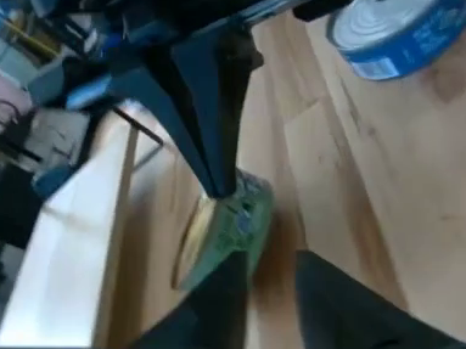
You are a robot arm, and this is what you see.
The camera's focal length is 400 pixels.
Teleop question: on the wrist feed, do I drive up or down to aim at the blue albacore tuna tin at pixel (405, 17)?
Up.
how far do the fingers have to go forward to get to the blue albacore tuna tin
14.8 centimeters.
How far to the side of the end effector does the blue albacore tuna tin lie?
Right by 8.3 centimeters.
